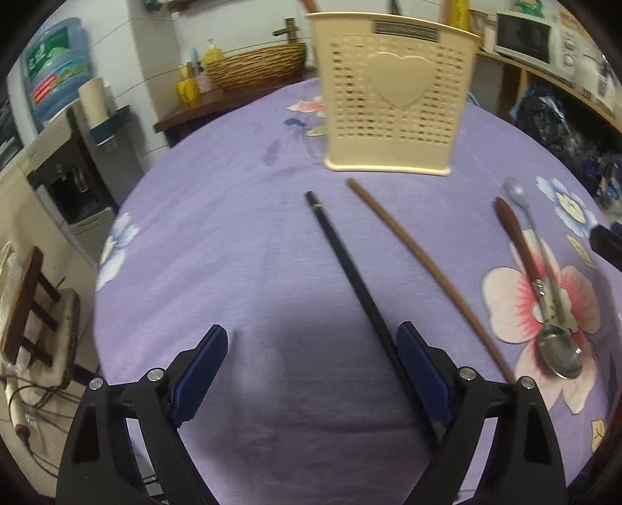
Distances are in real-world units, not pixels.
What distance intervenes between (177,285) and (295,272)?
0.292 ft

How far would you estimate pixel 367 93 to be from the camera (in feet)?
0.513

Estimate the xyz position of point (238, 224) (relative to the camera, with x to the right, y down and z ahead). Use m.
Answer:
(-0.060, -0.030, 0.188)

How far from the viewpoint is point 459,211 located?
177 millimetres

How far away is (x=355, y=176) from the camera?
216mm

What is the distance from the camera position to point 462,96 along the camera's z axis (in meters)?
0.139

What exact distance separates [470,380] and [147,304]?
0.200 meters

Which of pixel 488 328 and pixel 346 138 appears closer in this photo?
pixel 488 328

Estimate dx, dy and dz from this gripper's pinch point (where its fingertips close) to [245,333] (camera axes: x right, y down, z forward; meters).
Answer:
(-0.038, 0.008, 0.002)

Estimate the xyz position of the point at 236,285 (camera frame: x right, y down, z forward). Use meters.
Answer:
(-0.049, 0.016, 0.153)

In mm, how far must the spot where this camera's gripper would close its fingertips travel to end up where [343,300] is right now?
24

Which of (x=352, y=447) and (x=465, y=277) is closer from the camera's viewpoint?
(x=352, y=447)

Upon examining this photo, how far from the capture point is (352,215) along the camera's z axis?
182mm

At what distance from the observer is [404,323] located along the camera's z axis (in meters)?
0.105

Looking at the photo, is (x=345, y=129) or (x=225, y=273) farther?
(x=345, y=129)

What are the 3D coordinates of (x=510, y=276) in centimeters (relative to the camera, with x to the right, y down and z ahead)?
(15.0, 1.2, 13.4)

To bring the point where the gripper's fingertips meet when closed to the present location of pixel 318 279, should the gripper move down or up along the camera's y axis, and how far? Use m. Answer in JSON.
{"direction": "up", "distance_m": 0.023}

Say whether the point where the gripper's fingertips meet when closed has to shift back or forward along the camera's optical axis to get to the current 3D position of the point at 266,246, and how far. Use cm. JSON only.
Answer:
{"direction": "forward", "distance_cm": 4.0}

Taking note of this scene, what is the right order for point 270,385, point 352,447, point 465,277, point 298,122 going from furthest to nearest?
point 298,122 > point 465,277 > point 270,385 > point 352,447

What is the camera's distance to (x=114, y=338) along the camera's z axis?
132mm

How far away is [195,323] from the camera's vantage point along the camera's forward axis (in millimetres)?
138

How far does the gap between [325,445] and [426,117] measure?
9.77 inches

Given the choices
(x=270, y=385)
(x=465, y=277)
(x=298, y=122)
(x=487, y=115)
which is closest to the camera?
(x=270, y=385)

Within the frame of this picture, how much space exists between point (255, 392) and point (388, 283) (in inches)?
4.00

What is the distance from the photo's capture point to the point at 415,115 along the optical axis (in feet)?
0.546

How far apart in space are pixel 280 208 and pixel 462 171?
20.2cm

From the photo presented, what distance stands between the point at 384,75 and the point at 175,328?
0.242 meters
